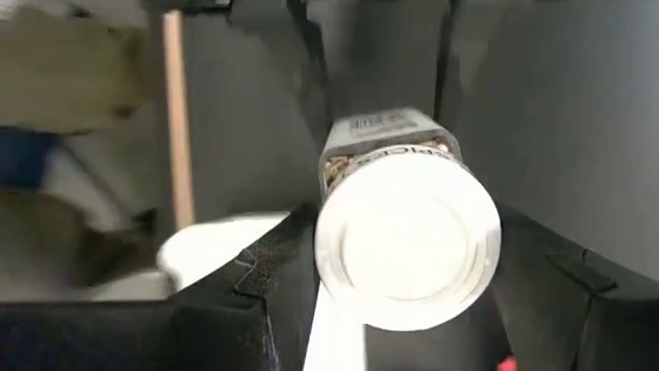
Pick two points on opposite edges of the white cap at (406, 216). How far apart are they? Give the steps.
Actual size ≈ 4.3 cm
Endpoints: (404, 154), (411, 330)
Apparent size = √((411 − 404)² + (330 − 154)²) = 176 px
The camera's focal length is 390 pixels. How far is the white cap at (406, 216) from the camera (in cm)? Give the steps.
Distance = focal length × actual size ÷ apparent size = 390 × 4.3 ÷ 176 = 9.5 cm
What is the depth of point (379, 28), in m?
0.364
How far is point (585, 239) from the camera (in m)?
0.389
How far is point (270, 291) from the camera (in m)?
0.061
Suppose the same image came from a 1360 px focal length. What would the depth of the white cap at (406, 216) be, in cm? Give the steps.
Distance = focal length × actual size ÷ apparent size = 1360 × 4.3 ÷ 176 = 33.2 cm
